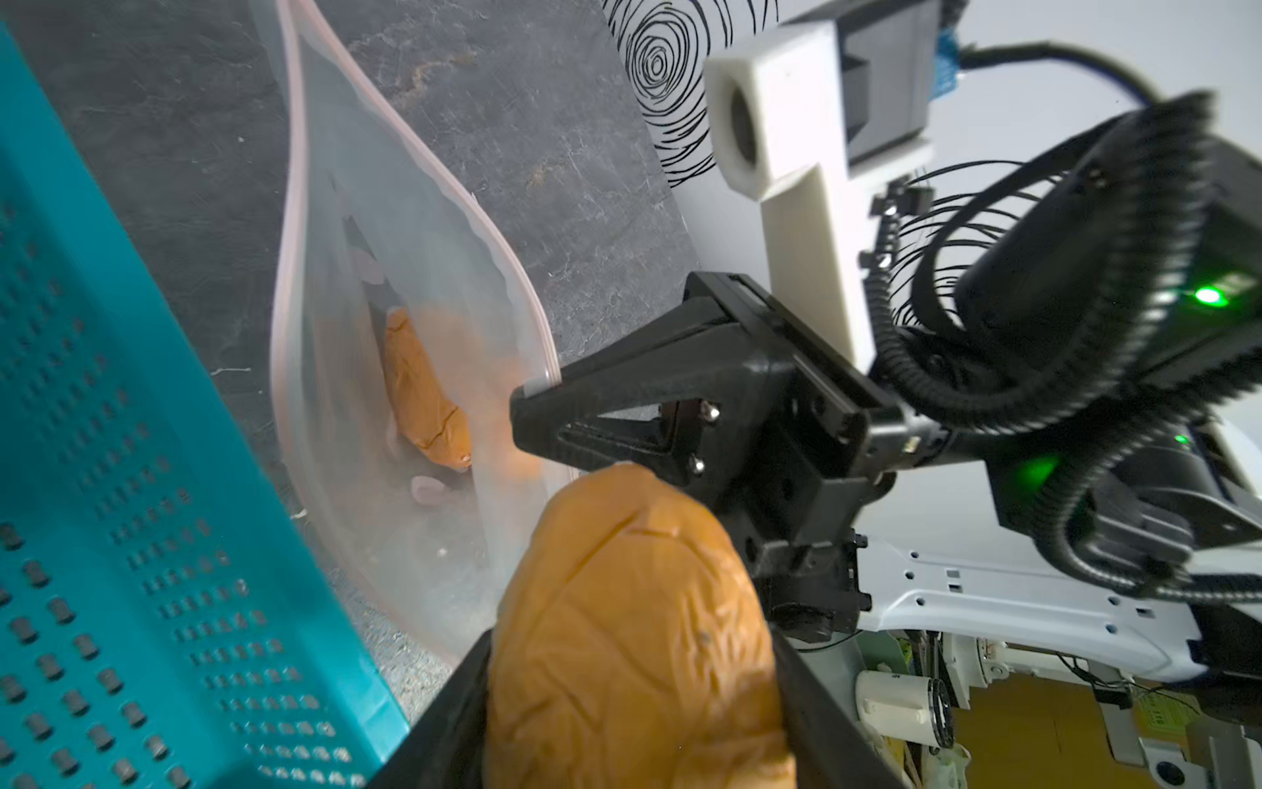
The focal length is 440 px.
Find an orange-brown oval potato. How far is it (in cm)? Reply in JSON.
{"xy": [633, 664], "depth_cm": 6.9}
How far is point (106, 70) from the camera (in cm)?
20.4
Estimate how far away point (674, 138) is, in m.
0.64
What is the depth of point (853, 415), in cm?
12.6
